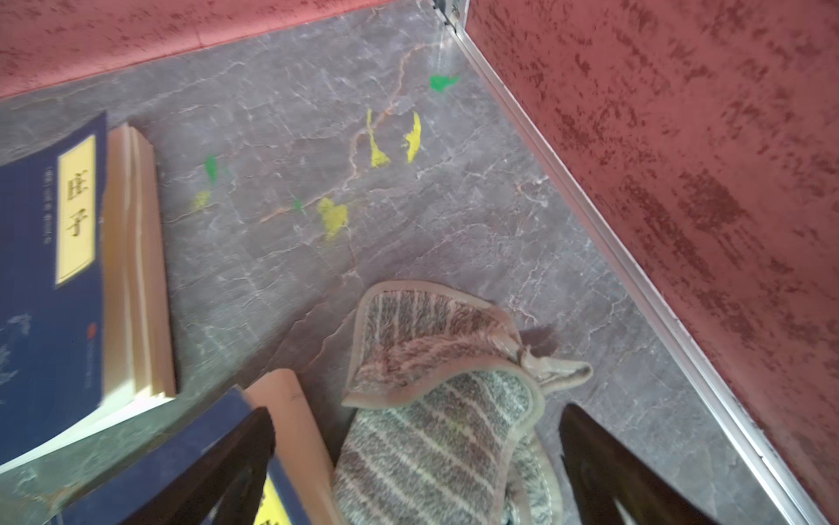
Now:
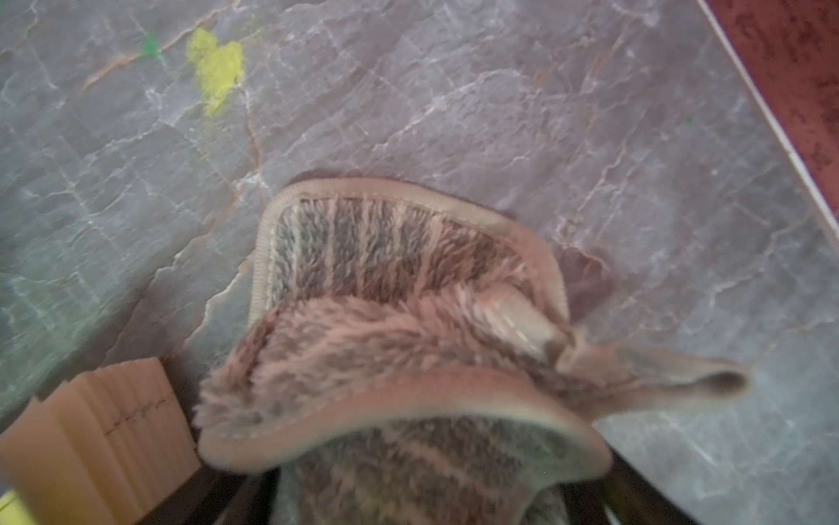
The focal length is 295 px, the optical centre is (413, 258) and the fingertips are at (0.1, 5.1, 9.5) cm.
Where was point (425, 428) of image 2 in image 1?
[471, 392]
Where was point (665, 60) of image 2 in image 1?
[553, 222]
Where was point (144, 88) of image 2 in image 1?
[293, 225]
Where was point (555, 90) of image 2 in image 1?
[503, 234]
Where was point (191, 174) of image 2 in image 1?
[317, 269]
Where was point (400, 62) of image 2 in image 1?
[428, 218]
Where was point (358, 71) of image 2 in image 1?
[407, 221]
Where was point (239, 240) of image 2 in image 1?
[343, 305]
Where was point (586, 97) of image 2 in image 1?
[518, 237]
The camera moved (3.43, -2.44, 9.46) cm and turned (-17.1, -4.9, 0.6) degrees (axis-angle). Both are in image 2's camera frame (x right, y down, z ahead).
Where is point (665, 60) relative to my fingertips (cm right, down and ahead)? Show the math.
Same point in image 1: (553, 222)
Lens distortion: small
Corrected for the turn = (553, 222) rotated by (17.1, 4.9, -0.6) degrees = (599, 120)
Disparity in x = 599 − 665 = -66 px
Pixels from centre = 599 − 413 = 186 px
Depth = (focal length × move right − pixels from centre × move ahead) / disparity = (295 × 3.43 − 186 × 9.46) / (-66) = (1011.85 − 1759.56) / (-66) = -747.71 / (-66) = 11.3 cm
Right of the camera ≈ 9.7 cm
Down from the camera ≈ -7.1 cm
From the fingertips = (right, down, depth) − fingertips = (9.7, -7.1, 11.3) − (0.1, 5.1, 9.5) = (9.6, -12.2, 1.8) cm
Would the fingertips close on that exact spot? no
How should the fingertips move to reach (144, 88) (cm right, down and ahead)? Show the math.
Same point in image 1: (293, 225)
Lens distortion: small
Corrected for the turn = (293, 225) rotated by (17.1, 4.9, -0.6) degrees = (312, 134)
Disparity in x = 312 − 144 = 168 px
Pixels from centre = 312 − 413 = -101 px
Depth = (focal length × move right − pixels from centre × move ahead) / disparity = (295 × 3.43 − (-101) × 9.46) / 168 = (1011.85 − (-955.46)) / 168 = 1967.31 / 168 = 11.7 cm
Right of the camera ≈ -10.7 cm
Down from the camera ≈ -6.3 cm
From the fingertips = (right, down, depth) − fingertips = (-10.7, -6.3, 11.7) − (0.1, 5.1, 9.5) = (-10.8, -11.4, 2.2) cm
Would the fingertips close on that exact spot? no
